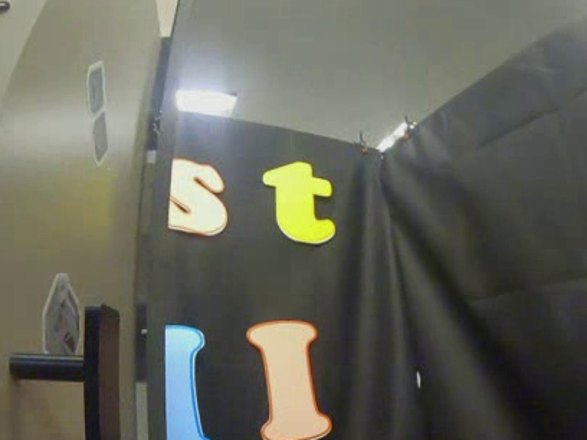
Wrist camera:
- From this vantage point, how far off is point (327, 355) (centimeters)? Answer in a sentence.
- The estimated depth of point (327, 355) from the camera is 101 centimetres.
- Depth of point (248, 294) from the viewer (centimeters)? Answer in a sentence.
- Along the camera's viewing axis, point (248, 294) is 100 centimetres out.
- Checking: how far is point (327, 355) from point (341, 321) (centimeters)? Answer in a sentence.
- Point (327, 355) and point (341, 321) are 11 centimetres apart.
- Camera distance of point (377, 250) (centimeters)? Answer in a sentence.
- Along the camera's viewing axis, point (377, 250) is 120 centimetres out.
- For the log: distance between point (228, 249) and point (219, 311) (centimeters)? Answer in a sentence.
- The estimated distance from point (219, 311) to point (228, 249) is 17 centimetres.
- What's nearer the camera in this picture, point (228, 249) or point (502, 281)? Answer in a sentence.
- When point (228, 249) and point (502, 281) are compared by distance to the camera, the closer is point (502, 281).
